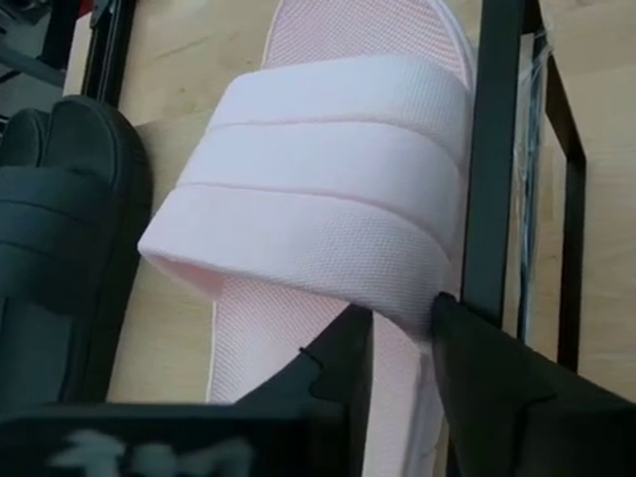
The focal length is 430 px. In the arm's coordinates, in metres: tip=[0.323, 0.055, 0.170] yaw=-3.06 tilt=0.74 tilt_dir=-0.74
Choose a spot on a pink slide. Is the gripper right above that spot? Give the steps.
Pink slide: pixel (306, 225)
Going straight down, the gripper lands at: (401, 314)
Error right in the image ≈ -0.019 m
Error up in the image ≈ 0.023 m
Image right, in the arm's axes = (cos(yaw), sin(yaw)) = (cos(-3.06), sin(-3.06)) = (-0.997, -0.082)
Image up, in the arm's axes = (-sin(yaw), cos(yaw)) = (0.082, -0.997)
Move = error right × image right + error up × image up = -0.019 × (-0.997, -0.082) + 0.023 × (0.082, -0.997) = (0.021, -0.021) m
Goal = tip + move = (0.323, 0.055) + (0.021, -0.021) = (0.344, 0.034) m
Distance to move = √(0.021² + (-0.021)²) = 0.030 m
Lined up (within 0.02 m)? 0.030 ≥ 0.02, so no
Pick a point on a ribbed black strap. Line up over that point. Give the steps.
Ribbed black strap: pixel (17, 252)
Going straight down, the gripper lands at: (401, 314)
Error right in the image ≈ -0.199 m
Error up in the image ≈ 0.027 m
Image right, in the arm's axes = (cos(yaw), sin(yaw)) = (cos(-3.06), sin(-3.06)) = (-0.997, -0.082)
Image up, in the arm's axes = (-sin(yaw), cos(yaw)) = (0.082, -0.997)
Move = error right × image right + error up × image up = -0.199 × (-0.997, -0.082) + 0.027 × (0.082, -0.997) = (0.201, -0.011) m
Goal = tip + move = (0.323, 0.055) + (0.201, -0.011) = (0.524, 0.044) m
Distance to move = √(0.201² + (-0.011)²) = 0.201 m
Lined up before the move (within 0.02 m)? 0.201 ≥ 0.02, so no
